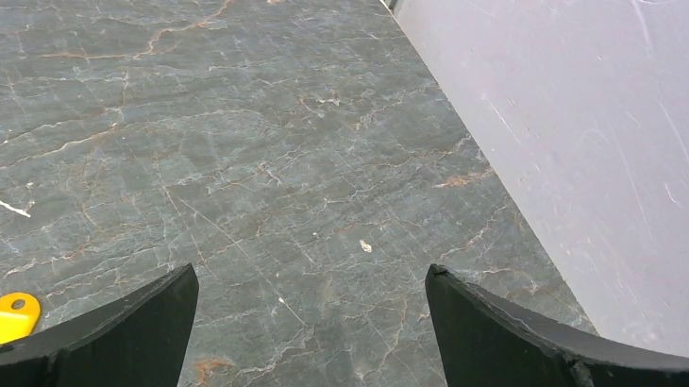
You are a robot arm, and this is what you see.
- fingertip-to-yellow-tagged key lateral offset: Left: 14.4 cm
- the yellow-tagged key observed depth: 19.2 cm
